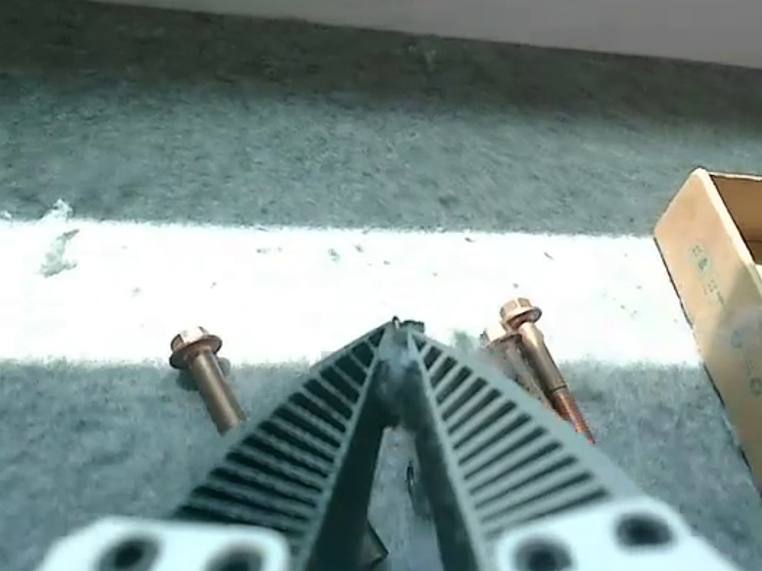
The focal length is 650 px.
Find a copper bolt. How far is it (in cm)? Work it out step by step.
Location: (518, 314)
Edge pixels: (512, 299), (593, 438)
Span in the image = √((593 − 512)² + (438 − 299)²) = 161 px
Real span ≈ 6.7 cm
Depth = focal length × real span / span in the image = 650 × 6.7 / 161 = 27.0 cm
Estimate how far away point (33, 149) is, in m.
0.322
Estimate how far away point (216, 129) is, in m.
0.359
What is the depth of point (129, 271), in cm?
28.4
